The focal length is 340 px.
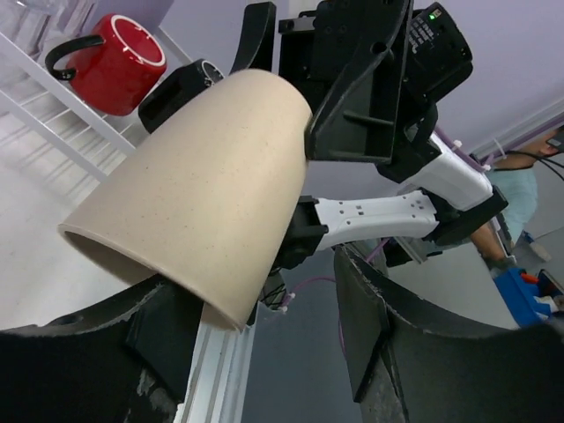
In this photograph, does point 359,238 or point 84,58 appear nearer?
point 84,58

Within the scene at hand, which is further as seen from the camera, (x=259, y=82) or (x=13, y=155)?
(x=13, y=155)

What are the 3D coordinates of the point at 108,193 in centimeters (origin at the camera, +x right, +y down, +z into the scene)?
(-6.0, -0.7, 11.4)

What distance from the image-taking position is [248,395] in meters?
0.433

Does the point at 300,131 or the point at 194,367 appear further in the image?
the point at 194,367

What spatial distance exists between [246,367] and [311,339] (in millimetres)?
183

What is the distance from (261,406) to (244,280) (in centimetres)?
39.4

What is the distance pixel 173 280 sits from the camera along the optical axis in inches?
4.01

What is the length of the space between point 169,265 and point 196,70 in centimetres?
39.2

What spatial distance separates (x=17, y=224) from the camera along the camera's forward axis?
1.054 feet

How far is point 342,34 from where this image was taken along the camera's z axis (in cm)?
21.3

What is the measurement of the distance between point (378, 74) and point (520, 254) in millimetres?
3267

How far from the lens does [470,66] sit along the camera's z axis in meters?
0.281

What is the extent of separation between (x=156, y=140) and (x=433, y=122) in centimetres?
26.9

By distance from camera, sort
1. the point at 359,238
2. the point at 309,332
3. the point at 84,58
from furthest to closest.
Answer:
the point at 309,332 → the point at 359,238 → the point at 84,58

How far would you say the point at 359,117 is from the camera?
189mm

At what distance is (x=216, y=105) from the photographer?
143 millimetres

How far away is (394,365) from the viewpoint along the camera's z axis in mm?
85

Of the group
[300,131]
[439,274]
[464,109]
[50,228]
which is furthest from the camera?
[439,274]

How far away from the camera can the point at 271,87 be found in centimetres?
15.5

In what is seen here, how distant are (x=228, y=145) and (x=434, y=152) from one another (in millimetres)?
287

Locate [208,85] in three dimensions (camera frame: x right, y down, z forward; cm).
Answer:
(-10.0, -16.3, 43.4)

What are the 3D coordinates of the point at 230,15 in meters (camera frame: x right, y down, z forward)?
(-0.100, -0.348, 0.596)
